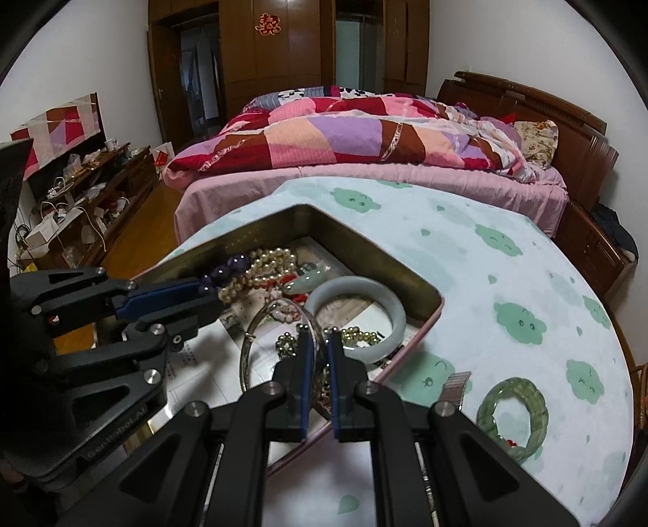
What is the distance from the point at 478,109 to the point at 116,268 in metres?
2.954

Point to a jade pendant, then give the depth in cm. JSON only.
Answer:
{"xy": [299, 284], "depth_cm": 19.3}

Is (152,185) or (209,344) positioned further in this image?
(152,185)

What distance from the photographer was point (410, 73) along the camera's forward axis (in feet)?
7.366

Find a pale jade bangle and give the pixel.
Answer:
(356, 311)

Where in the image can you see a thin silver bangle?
(250, 335)

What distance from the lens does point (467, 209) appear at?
0.287 metres

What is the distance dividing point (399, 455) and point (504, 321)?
19.3cm

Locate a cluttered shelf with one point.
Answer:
(80,194)

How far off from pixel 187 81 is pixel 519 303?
4.562 m

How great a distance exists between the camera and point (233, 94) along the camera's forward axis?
231.6 cm

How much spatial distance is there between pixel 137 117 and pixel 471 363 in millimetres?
3191

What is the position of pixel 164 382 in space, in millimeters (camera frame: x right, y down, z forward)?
(-60, 42, 78)

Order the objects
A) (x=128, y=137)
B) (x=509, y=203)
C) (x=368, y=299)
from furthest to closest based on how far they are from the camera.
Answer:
(x=128, y=137) > (x=509, y=203) > (x=368, y=299)

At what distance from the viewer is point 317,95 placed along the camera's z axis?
58.52 inches

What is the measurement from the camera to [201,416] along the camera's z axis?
0.062 m

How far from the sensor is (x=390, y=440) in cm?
5.4

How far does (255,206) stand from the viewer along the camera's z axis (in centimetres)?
28.7

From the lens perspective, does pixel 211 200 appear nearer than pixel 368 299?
No

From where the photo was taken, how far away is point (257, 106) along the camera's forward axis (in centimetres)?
132.4

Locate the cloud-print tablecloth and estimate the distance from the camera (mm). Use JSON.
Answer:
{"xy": [506, 264], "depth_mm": 218}

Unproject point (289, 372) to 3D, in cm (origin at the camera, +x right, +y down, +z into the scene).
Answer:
(-1.0, 3.7, 9.1)

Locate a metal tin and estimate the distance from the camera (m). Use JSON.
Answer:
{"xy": [405, 268], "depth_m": 0.161}
